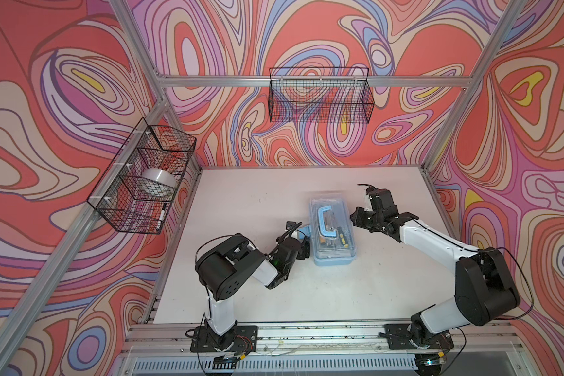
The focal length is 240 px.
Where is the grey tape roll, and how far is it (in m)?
(159, 182), 0.730 m
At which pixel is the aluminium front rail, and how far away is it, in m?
(322, 347), 0.734 m
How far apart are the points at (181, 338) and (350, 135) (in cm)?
103.2
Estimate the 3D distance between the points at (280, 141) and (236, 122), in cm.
22.1
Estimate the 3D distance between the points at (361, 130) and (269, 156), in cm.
47.0
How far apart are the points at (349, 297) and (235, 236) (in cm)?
49.5
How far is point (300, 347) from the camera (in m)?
0.74
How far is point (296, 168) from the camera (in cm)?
126.9
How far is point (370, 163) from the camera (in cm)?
127.8
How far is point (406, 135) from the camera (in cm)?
115.6
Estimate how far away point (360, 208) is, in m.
0.81
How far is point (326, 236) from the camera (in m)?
0.87
